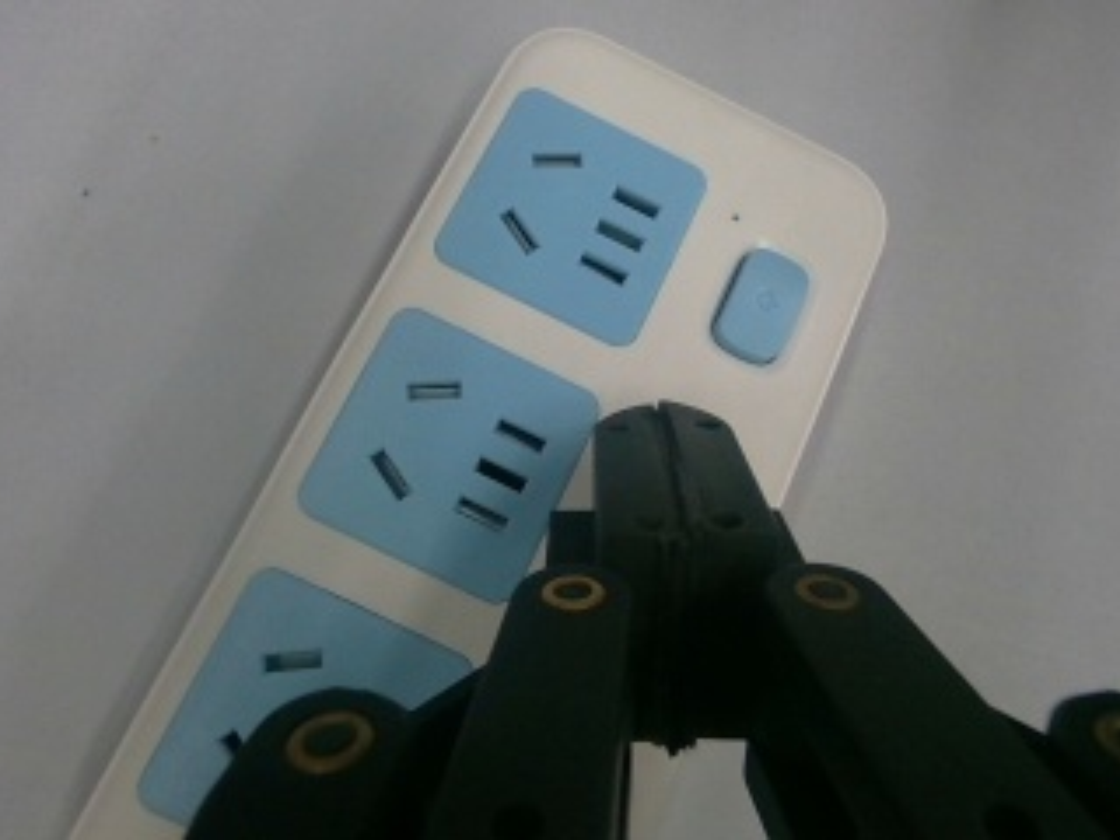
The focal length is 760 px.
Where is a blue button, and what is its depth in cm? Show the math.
Position in the image: (761, 302)
Edge pixels: (730, 291), (793, 323)
Apparent size = sqrt((793 - 730)^2 + (323 - 291)^2) = 71 px
Actual size: about 1.1 cm
Depth = focal length * actual size / apparent size = 760 * 1.1 / 71 = 11.8 cm
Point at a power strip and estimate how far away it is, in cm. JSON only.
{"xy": [631, 267], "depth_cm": 12.0}
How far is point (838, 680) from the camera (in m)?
0.058
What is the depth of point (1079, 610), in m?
0.149
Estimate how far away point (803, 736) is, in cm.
6.3
